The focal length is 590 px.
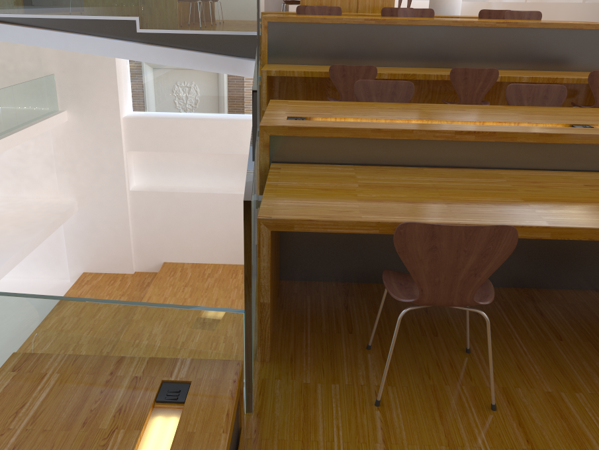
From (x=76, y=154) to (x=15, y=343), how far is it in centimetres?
1171

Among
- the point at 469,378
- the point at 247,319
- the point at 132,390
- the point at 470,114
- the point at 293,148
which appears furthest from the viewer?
the point at 470,114

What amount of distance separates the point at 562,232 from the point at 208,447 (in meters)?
1.41

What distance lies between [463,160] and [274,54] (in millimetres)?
3035

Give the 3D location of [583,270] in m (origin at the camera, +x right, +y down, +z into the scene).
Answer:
(1.41, 0.23, 2.93)

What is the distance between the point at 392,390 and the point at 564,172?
1.38 metres

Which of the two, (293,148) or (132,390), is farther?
(293,148)

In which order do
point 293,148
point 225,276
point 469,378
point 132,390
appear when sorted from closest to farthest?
point 132,390
point 469,378
point 293,148
point 225,276

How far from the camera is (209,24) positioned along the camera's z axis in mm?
7703

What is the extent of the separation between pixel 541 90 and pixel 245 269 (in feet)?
9.15

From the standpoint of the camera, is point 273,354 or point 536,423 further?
point 273,354

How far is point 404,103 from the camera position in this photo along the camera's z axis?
3.42 meters

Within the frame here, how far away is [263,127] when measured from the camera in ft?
9.02

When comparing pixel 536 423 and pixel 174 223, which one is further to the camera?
pixel 174 223

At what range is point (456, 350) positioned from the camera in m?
2.42

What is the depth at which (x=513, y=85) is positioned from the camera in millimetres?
3763

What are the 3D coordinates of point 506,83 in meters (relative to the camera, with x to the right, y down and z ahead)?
(1.88, -1.29, 5.37)

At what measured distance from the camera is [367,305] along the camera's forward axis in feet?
9.07

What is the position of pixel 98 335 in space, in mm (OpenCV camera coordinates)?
(-670, 370, 1955)

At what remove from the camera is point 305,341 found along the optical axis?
2454 mm

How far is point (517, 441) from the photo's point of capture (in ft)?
6.31

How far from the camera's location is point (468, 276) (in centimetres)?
191

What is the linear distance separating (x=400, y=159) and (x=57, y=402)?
1822mm
